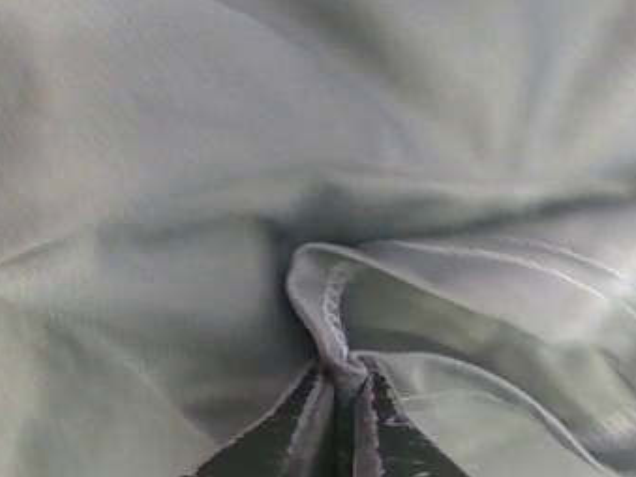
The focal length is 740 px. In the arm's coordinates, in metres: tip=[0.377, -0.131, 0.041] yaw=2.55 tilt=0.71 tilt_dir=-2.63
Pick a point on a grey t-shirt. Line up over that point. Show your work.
Grey t-shirt: at (530, 77)
Spot straight below the gripper: (318, 343)
Error right in the picture: about 0.051 m
Error up in the picture: about 0.059 m
Picture right, in the arm's axes = (cos(yaw), sin(yaw)) = (cos(2.55), sin(2.55)) = (-0.830, 0.558)
Picture up, in the arm's axes = (-sin(yaw), cos(yaw)) = (-0.558, -0.830)
Move = error right * picture right + error up * picture up = 0.051 * (-0.830, 0.558) + 0.059 * (-0.558, -0.830) = (-0.075, -0.021) m
New position = tip + move = (0.377, -0.131) + (-0.075, -0.021) = (0.302, -0.152) m
Length of the move = sqrt((-0.075)^2 + (-0.021)^2) = 0.078 m
Lined up already (within 0.02 m)? 0.078 >= 0.02, so no
